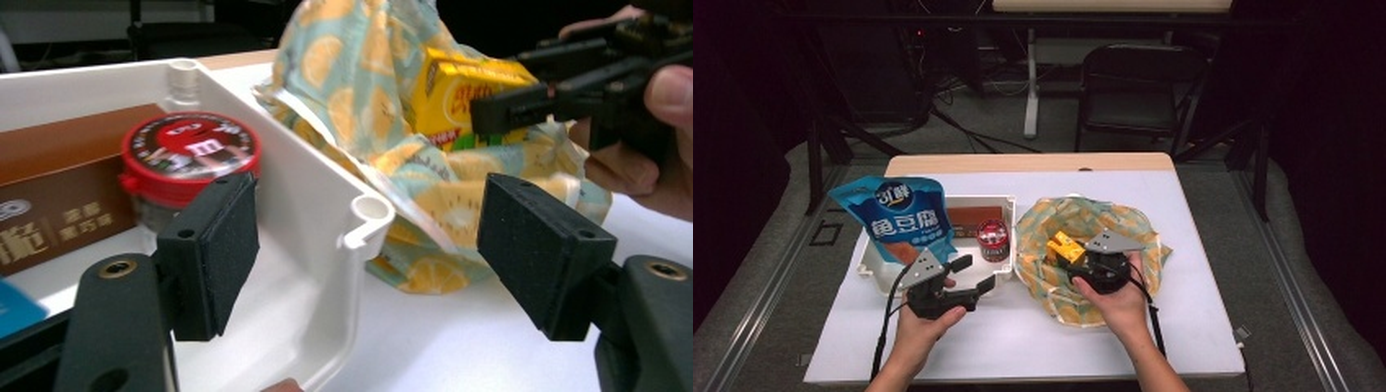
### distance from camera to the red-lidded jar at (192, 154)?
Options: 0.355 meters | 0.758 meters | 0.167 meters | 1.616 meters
0.167 meters

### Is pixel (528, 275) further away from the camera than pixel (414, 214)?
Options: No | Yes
No

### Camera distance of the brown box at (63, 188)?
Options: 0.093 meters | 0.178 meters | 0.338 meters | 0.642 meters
0.178 meters

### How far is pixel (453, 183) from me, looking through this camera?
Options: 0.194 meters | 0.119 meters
0.194 meters

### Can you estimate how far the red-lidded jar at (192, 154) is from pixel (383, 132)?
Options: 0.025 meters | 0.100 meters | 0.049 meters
0.100 meters

